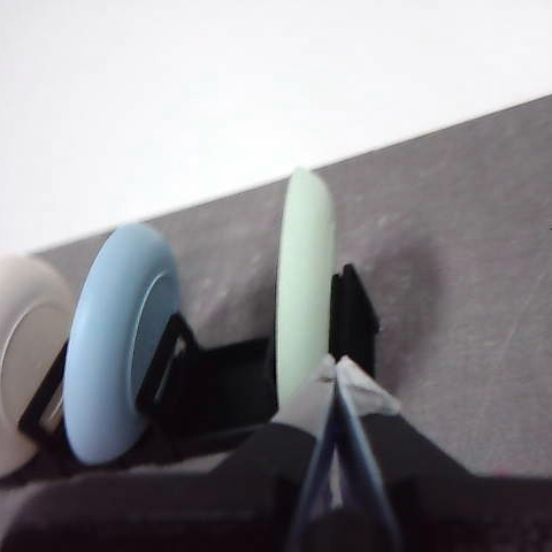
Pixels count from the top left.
Question: Check whether the light blue plate at <129, 298> sits less than 40 cm away from the jaw tips.
Answer: Yes.

